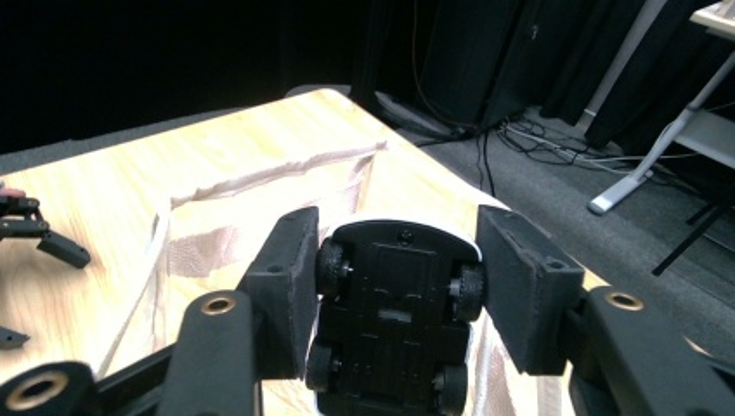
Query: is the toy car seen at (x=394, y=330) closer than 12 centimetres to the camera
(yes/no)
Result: yes
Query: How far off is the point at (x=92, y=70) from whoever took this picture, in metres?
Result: 1.179 metres
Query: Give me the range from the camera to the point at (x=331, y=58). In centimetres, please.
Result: 160.3 centimetres
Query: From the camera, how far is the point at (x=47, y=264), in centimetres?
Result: 35.3 centimetres
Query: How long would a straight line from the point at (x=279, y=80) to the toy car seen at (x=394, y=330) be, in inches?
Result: 62.8 inches
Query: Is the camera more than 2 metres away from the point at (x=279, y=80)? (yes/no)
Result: no
